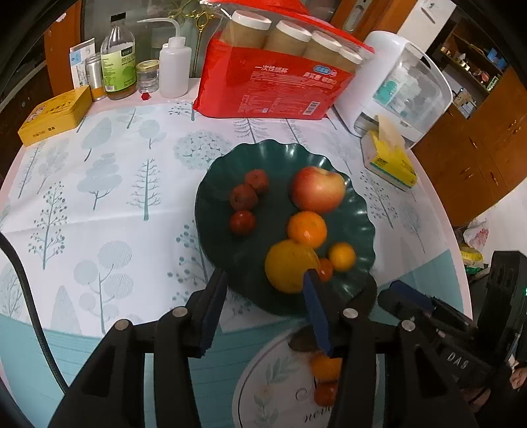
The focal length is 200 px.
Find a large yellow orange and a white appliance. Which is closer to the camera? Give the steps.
Large yellow orange: pixel (290, 265), depth ≈ 18.0 cm
White appliance: pixel (395, 86), depth ≈ 34.4 cm
Depths: 18.0 < 34.4
Closer: large yellow orange
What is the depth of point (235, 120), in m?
0.33
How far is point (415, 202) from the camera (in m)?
0.39
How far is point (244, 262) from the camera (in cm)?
21.0
